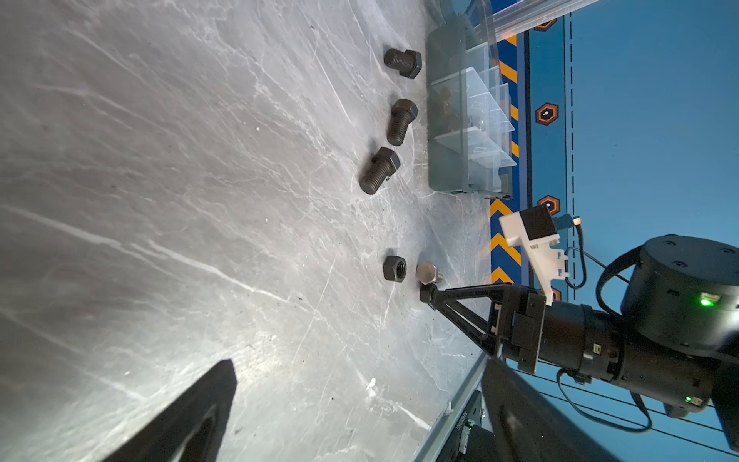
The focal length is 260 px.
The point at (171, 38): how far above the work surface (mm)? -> It's 0 mm up.
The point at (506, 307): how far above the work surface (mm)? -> Its height is 100 mm.
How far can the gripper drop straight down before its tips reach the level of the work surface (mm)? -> The tips are 88 mm up.
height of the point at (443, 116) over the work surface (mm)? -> It's 20 mm up.
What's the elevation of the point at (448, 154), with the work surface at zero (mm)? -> Its height is 26 mm.
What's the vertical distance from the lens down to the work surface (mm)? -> The camera is at 149 mm.
